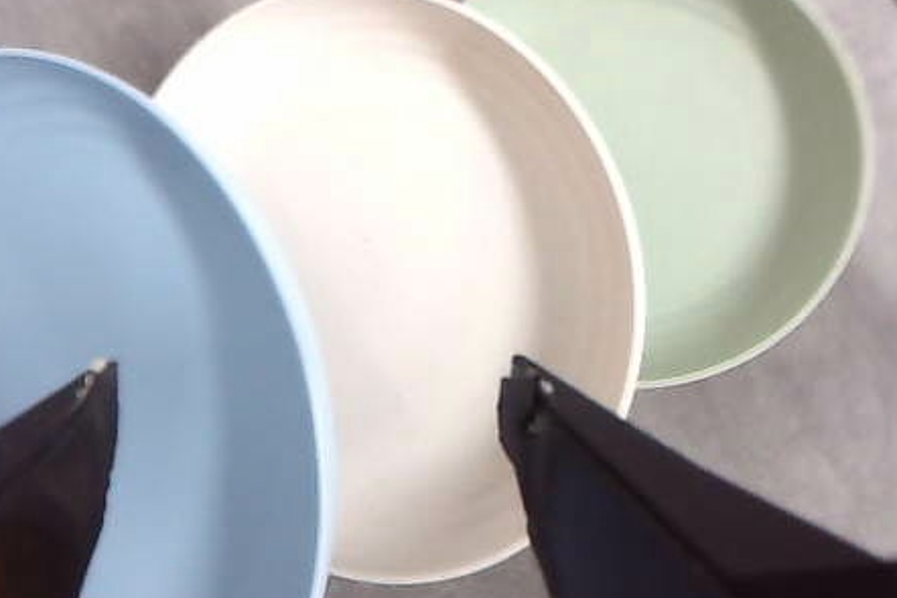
The blue plate near (11, 221) is positioned to the gripper's left.
Moving straight along its axis, the tool tip reaches the level of the sage-green plate near (719, 92) after 279 mm.
Measured along the approach axis, the fingertips are short of the blue plate near (11, 221) by 138 mm.
To reach the sage-green plate near (719, 92), the hand has to go right.
